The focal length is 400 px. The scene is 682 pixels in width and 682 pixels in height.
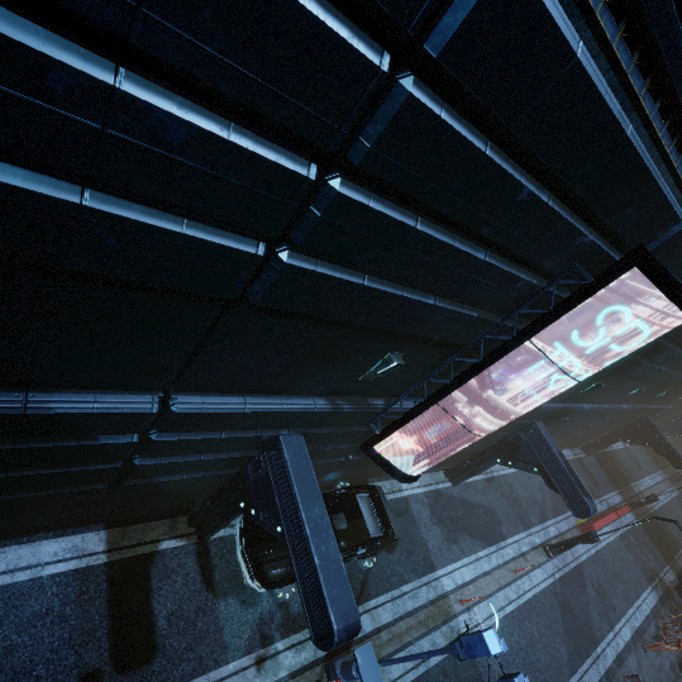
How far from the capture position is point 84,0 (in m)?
2.10

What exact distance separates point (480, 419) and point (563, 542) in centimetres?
1144

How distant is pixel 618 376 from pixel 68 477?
17.4 metres

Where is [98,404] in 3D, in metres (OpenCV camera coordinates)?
(-3.21, 0.84, 5.23)

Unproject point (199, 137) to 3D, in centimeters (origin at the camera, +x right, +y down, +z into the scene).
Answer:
(-102, -145, 287)

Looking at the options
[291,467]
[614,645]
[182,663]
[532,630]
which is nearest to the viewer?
[291,467]

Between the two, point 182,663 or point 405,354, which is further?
point 182,663

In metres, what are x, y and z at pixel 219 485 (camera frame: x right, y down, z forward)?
(-3.08, 3.66, 10.11)

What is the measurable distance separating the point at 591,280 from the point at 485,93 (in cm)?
416

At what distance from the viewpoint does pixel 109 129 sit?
2.63 metres

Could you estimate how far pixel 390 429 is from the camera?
354 inches

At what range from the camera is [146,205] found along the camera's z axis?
3248mm

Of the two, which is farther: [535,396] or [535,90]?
[535,396]

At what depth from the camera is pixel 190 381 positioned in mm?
5791

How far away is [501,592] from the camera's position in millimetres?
16439

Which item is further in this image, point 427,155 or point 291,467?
point 291,467

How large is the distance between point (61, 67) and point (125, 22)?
46cm

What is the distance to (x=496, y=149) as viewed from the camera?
4051mm

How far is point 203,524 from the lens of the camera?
10434 millimetres

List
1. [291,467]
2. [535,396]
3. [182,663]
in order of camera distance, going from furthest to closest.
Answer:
[535,396], [182,663], [291,467]

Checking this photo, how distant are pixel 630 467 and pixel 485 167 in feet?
134

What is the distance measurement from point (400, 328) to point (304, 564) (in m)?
4.53

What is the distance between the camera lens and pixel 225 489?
30.5 ft
